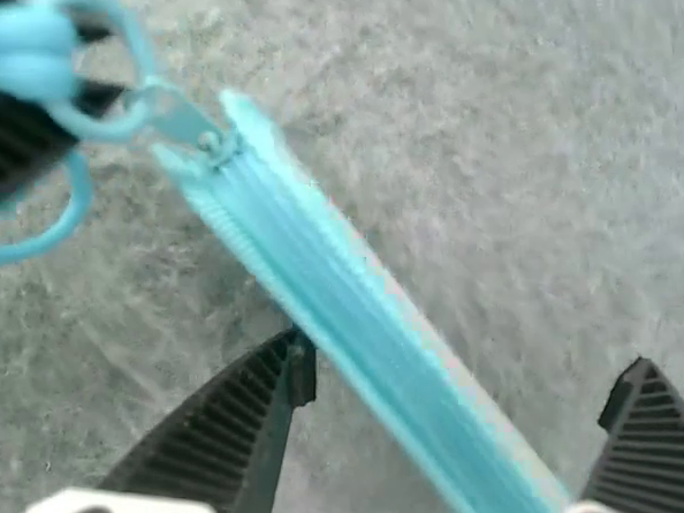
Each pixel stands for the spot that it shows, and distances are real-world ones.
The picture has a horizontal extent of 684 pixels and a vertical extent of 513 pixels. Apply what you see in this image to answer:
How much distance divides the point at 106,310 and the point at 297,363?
125 millimetres

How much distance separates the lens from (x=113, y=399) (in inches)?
8.14

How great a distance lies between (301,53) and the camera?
0.810 feet

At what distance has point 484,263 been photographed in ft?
0.859

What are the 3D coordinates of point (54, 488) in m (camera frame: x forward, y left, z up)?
(0.197, 0.107, -0.087)

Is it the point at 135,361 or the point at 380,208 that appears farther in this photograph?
the point at 380,208

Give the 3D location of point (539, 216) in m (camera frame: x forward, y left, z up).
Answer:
(0.275, -0.106, 0.022)

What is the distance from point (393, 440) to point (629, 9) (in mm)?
289

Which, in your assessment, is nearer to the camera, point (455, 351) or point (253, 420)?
point (253, 420)

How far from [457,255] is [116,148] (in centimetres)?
16.2

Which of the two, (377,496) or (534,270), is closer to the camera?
(377,496)

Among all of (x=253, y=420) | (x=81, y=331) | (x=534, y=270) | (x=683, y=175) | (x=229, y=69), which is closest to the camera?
(x=253, y=420)

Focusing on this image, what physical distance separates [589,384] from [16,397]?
263 millimetres

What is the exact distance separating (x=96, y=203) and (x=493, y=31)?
0.714 ft

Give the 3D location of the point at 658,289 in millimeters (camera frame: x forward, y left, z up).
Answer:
(293, -181, -19)

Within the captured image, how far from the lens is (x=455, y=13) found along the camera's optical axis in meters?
0.275

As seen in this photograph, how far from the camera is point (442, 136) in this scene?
263mm

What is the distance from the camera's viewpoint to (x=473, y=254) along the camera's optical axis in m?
0.261

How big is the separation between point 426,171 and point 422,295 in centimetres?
6.2

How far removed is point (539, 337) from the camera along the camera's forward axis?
0.266m

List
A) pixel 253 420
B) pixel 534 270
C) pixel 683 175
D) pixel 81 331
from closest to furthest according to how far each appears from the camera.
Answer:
1. pixel 253 420
2. pixel 81 331
3. pixel 534 270
4. pixel 683 175

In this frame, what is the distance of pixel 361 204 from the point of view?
246mm

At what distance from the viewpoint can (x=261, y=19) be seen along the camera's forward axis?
0.243 m
